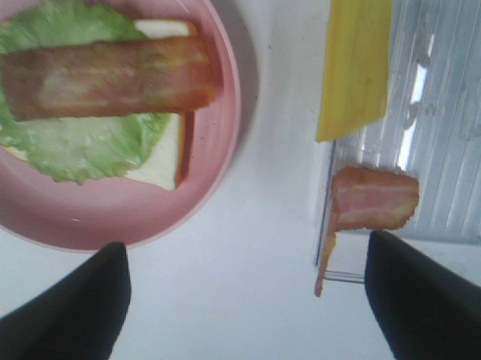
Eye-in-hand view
Would the bacon strip at (371,199) remain out ahead of the end effector after it moves 20 cm forward? (yes/no)

no

Would the lettuce leaf remain out ahead of the end effector after it moves 25 cm forward? (yes/no)

no

left or right of the jaws: the bacon strip at (371,199)

right

Relative to the gripper, how far over to the left or right is the lettuce leaf?

10.4 cm left

